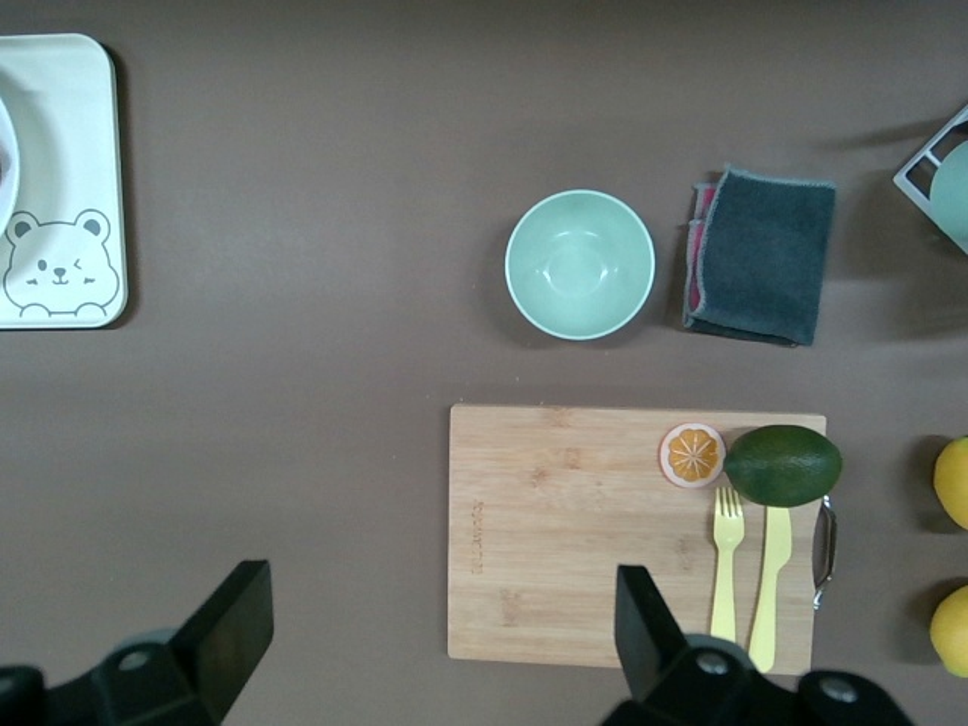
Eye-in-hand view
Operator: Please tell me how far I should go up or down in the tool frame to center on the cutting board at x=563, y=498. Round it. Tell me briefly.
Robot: The gripper should go 4 in down.
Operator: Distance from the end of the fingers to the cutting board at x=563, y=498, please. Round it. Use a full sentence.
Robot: The cutting board at x=563, y=498 lies roughly 15 in from the fingertips.
